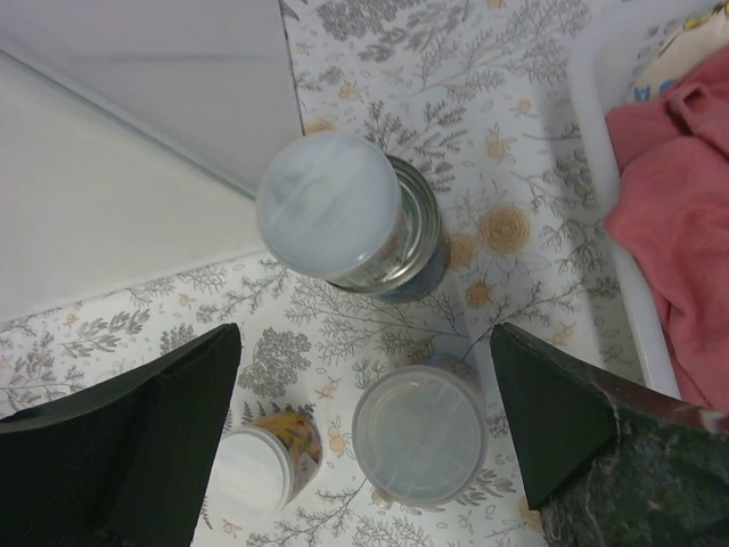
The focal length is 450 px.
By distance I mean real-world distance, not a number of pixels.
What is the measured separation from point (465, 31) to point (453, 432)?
1.091ft

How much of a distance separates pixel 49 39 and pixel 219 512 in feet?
0.944

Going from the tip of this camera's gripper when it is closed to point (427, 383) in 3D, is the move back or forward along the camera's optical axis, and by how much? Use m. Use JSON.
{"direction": "forward", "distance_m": 0.066}

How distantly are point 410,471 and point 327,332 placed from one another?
181 mm

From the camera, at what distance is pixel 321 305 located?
382 mm

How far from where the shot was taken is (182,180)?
228mm

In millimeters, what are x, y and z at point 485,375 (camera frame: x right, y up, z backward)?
(90, -75, -344)

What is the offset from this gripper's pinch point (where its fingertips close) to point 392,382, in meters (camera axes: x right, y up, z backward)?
(0.012, -0.032, -0.070)

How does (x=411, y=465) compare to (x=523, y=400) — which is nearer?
(x=523, y=400)

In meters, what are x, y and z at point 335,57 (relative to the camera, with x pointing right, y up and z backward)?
(-0.030, 0.202, -0.405)

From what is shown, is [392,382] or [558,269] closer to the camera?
[392,382]

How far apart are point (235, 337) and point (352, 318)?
229mm

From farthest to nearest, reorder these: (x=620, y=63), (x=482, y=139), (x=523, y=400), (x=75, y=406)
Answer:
(x=482, y=139) → (x=620, y=63) → (x=523, y=400) → (x=75, y=406)

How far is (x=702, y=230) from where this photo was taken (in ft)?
0.677

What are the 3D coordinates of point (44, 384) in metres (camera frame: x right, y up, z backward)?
(-0.326, -0.107, -0.443)

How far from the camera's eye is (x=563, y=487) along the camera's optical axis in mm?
97

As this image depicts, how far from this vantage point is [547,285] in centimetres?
34.0

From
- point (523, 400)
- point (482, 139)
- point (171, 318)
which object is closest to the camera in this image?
point (523, 400)

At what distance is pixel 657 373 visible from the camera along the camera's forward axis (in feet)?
0.732

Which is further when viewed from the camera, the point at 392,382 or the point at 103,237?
the point at 103,237

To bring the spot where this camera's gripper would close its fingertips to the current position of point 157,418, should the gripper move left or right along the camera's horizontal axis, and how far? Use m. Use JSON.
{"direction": "left", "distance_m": 0.044}

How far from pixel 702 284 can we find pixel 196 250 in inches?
13.00

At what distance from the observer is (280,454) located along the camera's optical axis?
302mm

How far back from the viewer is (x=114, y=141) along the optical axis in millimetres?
182

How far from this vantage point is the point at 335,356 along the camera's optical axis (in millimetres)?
374

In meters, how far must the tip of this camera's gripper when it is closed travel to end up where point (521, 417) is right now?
0.054

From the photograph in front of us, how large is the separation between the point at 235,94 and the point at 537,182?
231 millimetres
